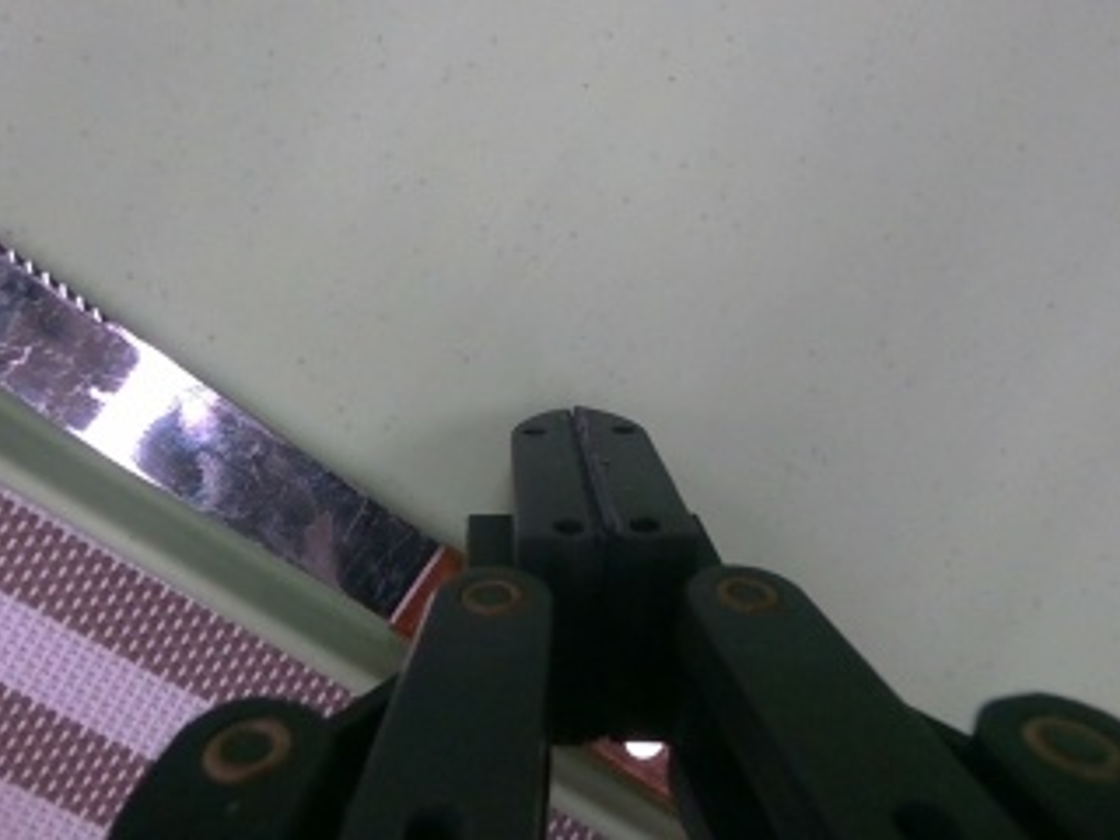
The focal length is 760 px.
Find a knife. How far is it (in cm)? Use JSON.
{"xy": [124, 372], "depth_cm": 10.7}
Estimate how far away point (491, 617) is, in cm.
6.7
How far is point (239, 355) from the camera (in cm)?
10.9
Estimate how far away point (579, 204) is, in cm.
11.6
